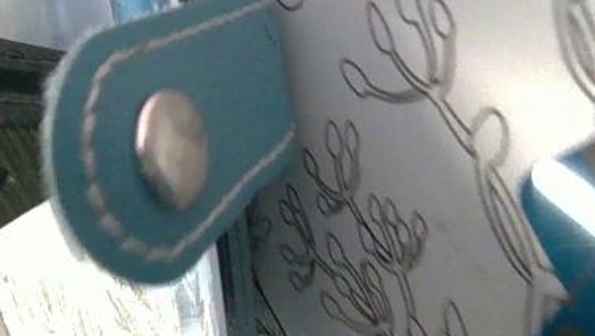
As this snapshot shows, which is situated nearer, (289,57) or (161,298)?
(289,57)

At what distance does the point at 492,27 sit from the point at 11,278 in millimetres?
269

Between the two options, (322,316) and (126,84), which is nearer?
(126,84)

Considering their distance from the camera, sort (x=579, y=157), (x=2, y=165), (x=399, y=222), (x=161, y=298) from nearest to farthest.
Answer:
(x=579, y=157) < (x=399, y=222) < (x=2, y=165) < (x=161, y=298)

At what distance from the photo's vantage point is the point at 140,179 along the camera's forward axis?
66 mm

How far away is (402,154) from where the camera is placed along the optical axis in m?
0.079

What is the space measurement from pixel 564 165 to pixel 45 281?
209mm

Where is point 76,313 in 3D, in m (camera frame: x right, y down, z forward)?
(-0.070, 0.046, 0.208)

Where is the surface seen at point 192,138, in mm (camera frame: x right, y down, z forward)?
(-11, -3, 71)

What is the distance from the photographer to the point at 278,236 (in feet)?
0.341

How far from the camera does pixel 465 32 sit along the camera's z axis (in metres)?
0.069

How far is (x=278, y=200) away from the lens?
0.334ft

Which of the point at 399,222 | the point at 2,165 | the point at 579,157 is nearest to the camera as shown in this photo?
the point at 579,157

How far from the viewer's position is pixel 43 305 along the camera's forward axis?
246 millimetres

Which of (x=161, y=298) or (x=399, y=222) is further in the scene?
(x=161, y=298)

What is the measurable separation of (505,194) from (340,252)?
2.9 centimetres

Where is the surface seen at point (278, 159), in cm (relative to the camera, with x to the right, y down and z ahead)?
(-0.3, -0.1, 8.9)

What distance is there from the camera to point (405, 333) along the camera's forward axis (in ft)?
0.282

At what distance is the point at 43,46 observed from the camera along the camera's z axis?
128mm

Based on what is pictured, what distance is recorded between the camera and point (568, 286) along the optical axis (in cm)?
6.5

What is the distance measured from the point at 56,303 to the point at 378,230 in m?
0.176

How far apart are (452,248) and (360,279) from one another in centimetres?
1.8
